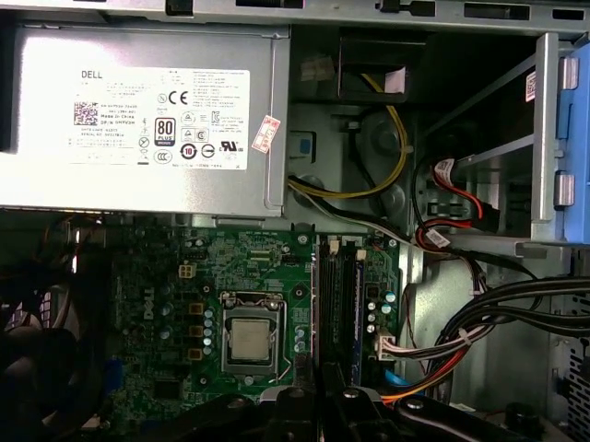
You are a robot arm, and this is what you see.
Pixel 536,350 lies at a distance from the motherboard @ 185,305 of about 30.5 cm.
The 3D distance between pixel 207,366 and pixel 379,359 comes to 13.6 cm.
Looking through the camera, pixel 98,282 is about 23.6 cm away.
Looking through the camera, the motherboard @ 185,305 is about 29.5 cm away.
Comparing pixel 379,359 with pixel 371,71, the object at greater depth is pixel 379,359.
The camera is separated from pixel 76,128 by 15.3 cm.
Relative to the camera, pixel 207,366 sits at a depth of 29.3 cm.
